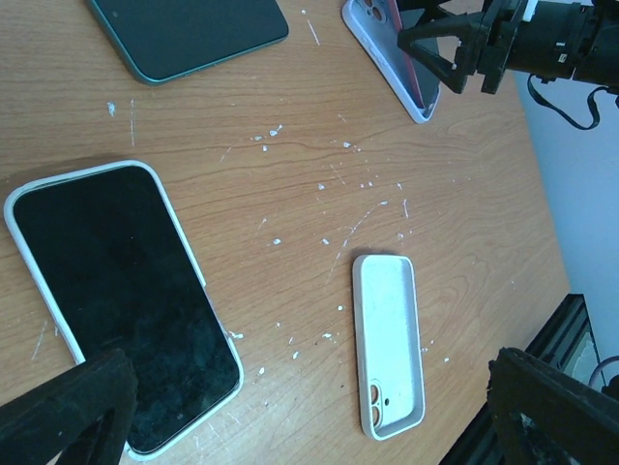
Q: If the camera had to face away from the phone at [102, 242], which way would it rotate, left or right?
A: right
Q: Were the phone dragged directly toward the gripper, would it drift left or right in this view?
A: right
